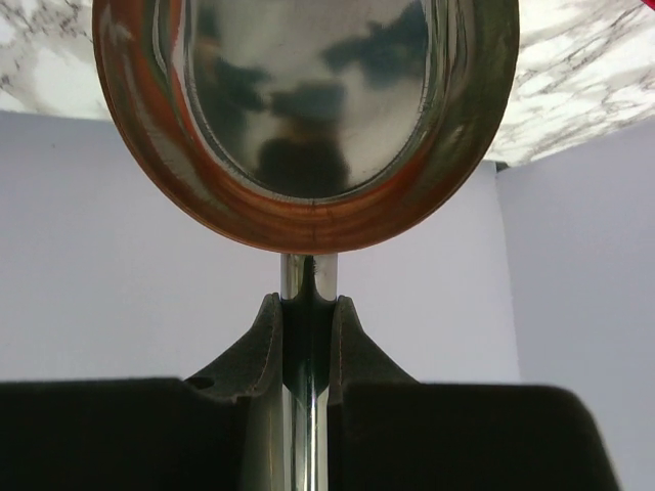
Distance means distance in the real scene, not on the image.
(1) Between the spot at pixel (595, 60) and the spot at pixel (232, 125), how far is it?
Solution: 0.334 metres
(2) If I drew a straight line from the spot at pixel (547, 262) to the spot at pixel (171, 214), how long would it be?
Solution: 0.520 metres
(3) Depth comparison between the spot at pixel (74, 418) and the spot at pixel (171, 214): which is farther?
Solution: the spot at pixel (171, 214)
(4) Taking 0.26 metres as the threshold, is the spot at pixel (232, 125) beyond it from the camera? (Y/N)
Solution: N
(5) How far is the spot at pixel (595, 60) beyond the spot at pixel (200, 25) as seen from the camera?
Solution: 0.198 metres
